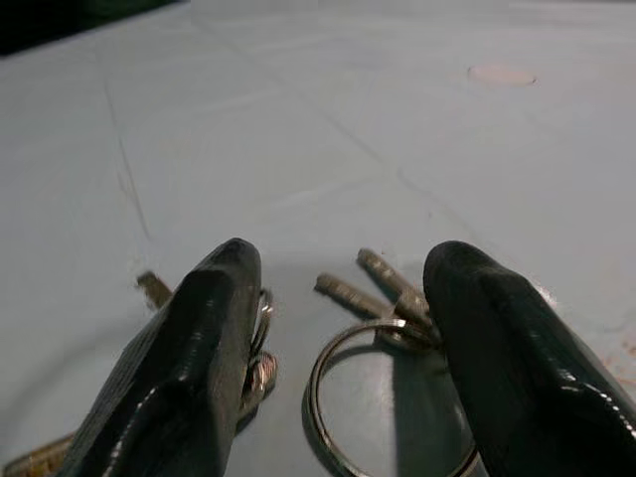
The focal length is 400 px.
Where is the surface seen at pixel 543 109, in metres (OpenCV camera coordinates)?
(0.128, -0.073, 0.231)

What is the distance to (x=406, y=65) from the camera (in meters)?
0.285

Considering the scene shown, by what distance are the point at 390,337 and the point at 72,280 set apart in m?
0.096

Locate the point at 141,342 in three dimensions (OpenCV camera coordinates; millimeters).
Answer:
(-29, 17, 65)

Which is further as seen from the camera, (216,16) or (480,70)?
(216,16)

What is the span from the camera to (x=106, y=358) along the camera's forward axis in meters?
0.103

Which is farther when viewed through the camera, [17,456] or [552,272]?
[552,272]

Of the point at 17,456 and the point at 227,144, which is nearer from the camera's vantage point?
the point at 17,456

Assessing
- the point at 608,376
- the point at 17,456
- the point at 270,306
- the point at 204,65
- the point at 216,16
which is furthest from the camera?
the point at 216,16

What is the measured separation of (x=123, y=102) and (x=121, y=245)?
0.407 ft

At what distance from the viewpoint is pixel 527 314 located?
0.065 metres

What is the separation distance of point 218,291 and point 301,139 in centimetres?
13.2

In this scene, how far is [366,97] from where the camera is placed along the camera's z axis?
0.777 feet

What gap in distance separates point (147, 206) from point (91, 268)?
0.109ft

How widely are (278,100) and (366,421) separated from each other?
0.185 meters

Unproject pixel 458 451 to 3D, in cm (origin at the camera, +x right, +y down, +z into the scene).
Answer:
(3.0, 4.6, 8.7)

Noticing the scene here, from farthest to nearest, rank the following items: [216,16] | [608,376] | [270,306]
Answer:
[216,16], [270,306], [608,376]

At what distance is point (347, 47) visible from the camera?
0.317 meters

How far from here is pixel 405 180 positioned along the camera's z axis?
6.63 inches

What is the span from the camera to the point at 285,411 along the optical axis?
0.307ft

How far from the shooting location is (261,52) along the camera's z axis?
300 millimetres

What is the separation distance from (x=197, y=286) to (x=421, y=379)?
6.1cm

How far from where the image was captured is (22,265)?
0.410 ft
